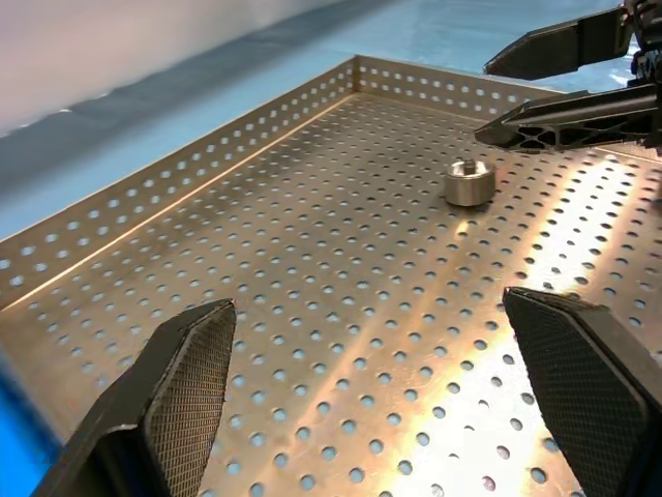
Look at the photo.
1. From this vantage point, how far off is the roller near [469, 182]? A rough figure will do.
28 centimetres
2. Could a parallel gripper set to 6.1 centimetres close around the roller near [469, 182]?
yes
